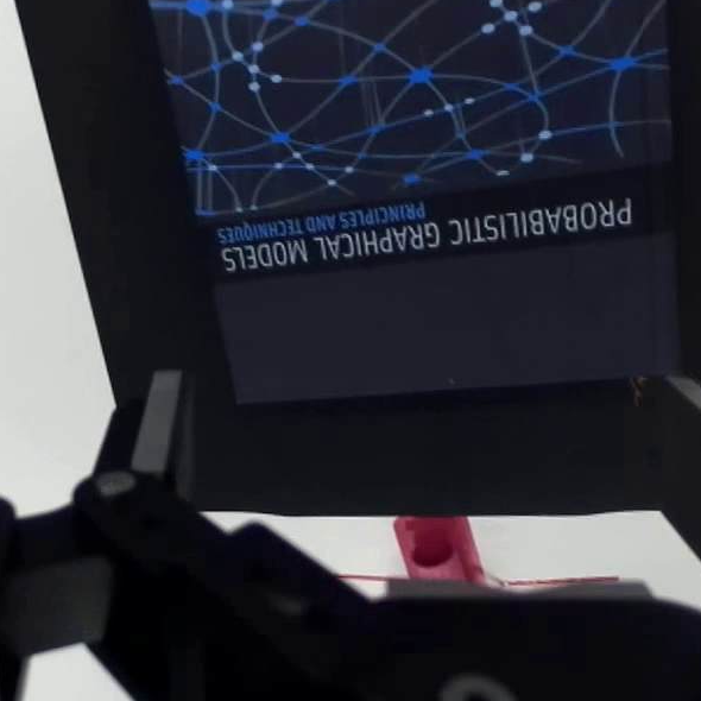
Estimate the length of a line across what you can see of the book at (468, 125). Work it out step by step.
Real span: about 21.1 cm
Edge pixels: (181, 143), (668, 114)
Apparent span = sqrt((668 - 181)^2 + (143 - 114)^2) = 488 px
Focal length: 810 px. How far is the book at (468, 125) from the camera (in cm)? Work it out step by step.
Depth = focal length * real span / apparent span = 810 * 21.1 / 488 = 35.0 cm
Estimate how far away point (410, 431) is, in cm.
46.2
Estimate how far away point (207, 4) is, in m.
0.363
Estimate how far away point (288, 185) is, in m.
0.377
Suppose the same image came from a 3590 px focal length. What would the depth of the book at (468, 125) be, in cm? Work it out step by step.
Depth = focal length * real span / apparent span = 3590 * 21.1 / 488 = 155.2 cm
